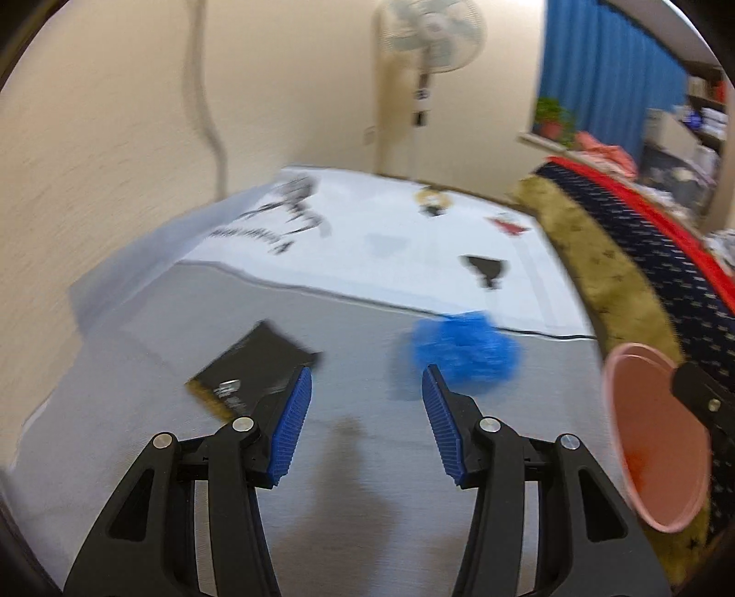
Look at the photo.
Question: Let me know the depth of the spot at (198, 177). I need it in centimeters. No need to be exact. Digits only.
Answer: 28

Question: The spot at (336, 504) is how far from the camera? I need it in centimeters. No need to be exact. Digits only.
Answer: 12

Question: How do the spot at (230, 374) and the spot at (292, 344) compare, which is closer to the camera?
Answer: spot at (230, 374)

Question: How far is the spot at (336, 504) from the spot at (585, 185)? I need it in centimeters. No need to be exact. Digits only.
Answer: 87

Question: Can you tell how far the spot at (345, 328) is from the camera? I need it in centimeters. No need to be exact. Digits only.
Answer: 23

